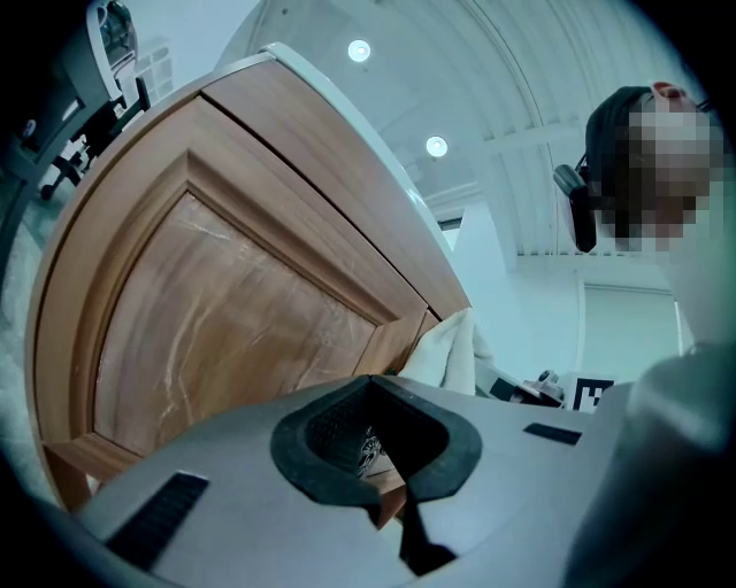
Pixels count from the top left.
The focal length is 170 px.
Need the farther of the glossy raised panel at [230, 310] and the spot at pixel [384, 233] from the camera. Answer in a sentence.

Ranking the glossy raised panel at [230, 310] and the spot at pixel [384, 233] by depth, the farther comes out as the spot at pixel [384, 233].

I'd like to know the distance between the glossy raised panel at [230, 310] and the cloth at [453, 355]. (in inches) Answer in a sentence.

In the real scene, the glossy raised panel at [230, 310] and the cloth at [453, 355] are separated by 7.5 in, point to point.

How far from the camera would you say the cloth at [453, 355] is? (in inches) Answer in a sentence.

Seen from the camera, the cloth at [453, 355] lies at a depth of 6.3 in.

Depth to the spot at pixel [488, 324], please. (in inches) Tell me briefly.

The depth of the spot at pixel [488, 324] is 96.3 in.

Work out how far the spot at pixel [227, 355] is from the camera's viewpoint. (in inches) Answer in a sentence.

The spot at pixel [227, 355] is at a depth of 3.5 in.

